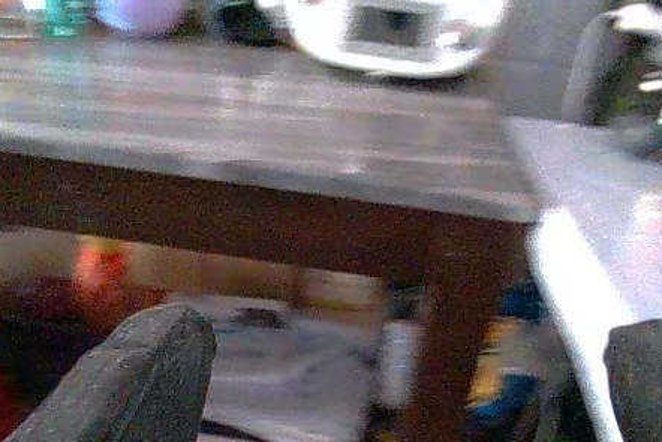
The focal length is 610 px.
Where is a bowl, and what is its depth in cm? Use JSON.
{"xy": [147, 11], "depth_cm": 81.3}
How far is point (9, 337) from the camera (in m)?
1.06
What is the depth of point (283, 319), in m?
0.95
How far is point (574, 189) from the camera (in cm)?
45.3
